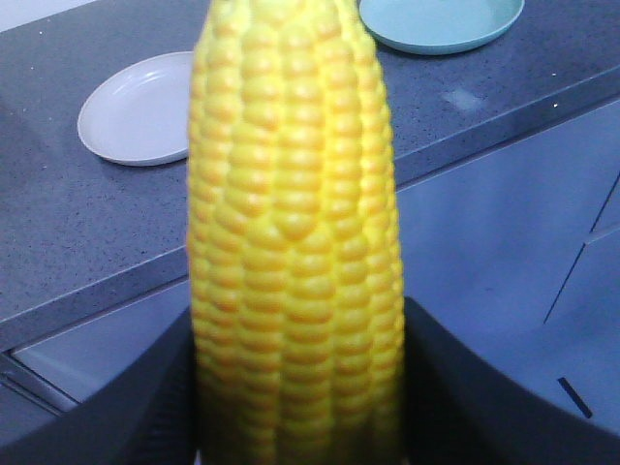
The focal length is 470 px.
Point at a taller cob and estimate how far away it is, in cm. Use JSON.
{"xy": [295, 268], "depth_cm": 8.6}
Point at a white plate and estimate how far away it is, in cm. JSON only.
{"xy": [132, 121], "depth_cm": 58.5}
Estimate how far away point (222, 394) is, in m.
0.093
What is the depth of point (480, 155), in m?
0.551
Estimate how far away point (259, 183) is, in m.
0.086
